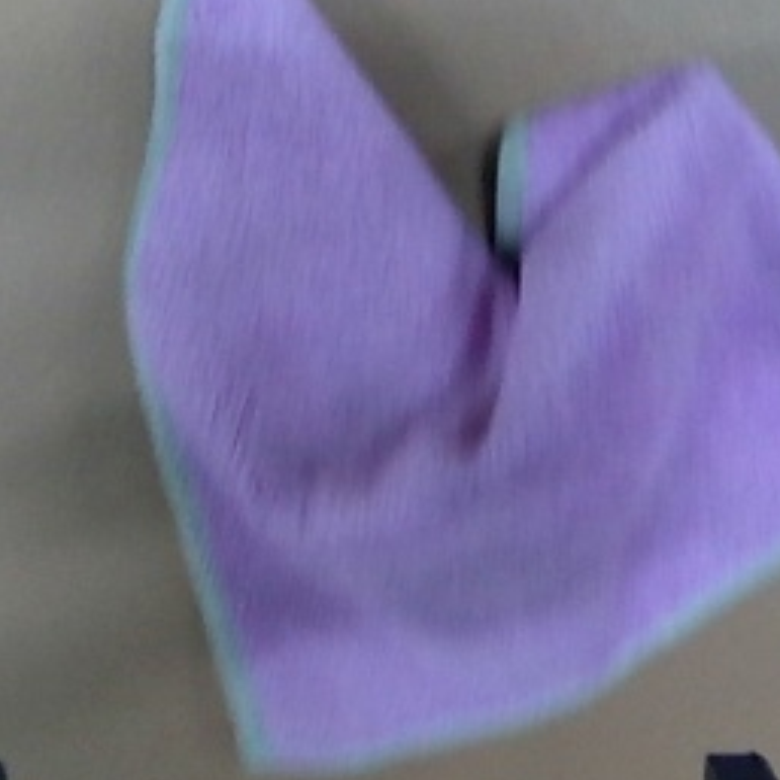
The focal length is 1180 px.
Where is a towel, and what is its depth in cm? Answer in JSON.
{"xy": [474, 465], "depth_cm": 27.8}
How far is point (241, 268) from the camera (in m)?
0.265
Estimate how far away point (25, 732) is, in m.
0.305
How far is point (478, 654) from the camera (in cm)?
29.4
